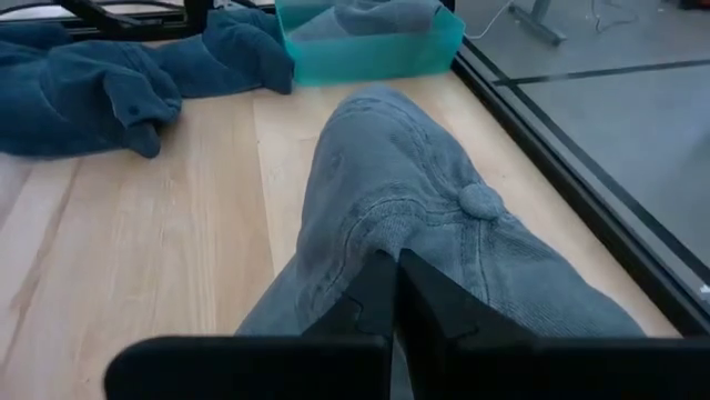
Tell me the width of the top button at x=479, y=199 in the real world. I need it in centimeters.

1.5 cm

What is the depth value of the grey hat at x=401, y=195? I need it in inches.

4.6 in

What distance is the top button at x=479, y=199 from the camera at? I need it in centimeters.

12.5 cm

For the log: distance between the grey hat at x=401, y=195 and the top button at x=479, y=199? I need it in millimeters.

30 mm

